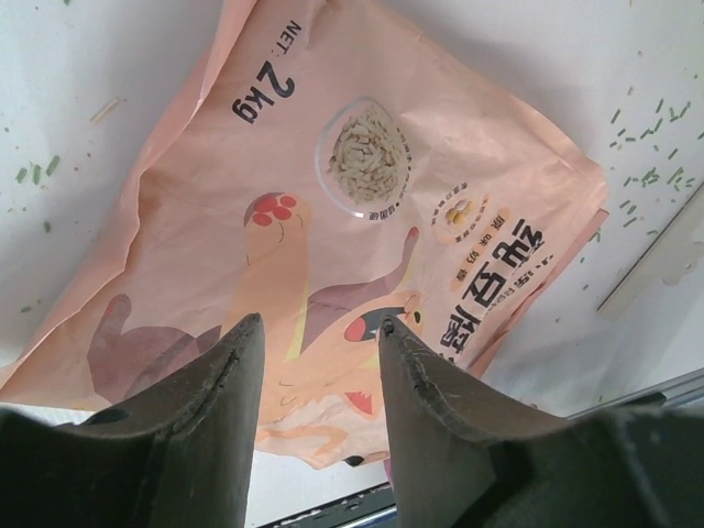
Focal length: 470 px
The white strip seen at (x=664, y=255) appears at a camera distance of 429mm.
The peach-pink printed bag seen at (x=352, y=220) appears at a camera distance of 208mm.
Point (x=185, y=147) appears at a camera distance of 191mm.
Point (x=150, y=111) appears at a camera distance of 203mm.
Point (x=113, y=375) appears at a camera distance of 213mm.
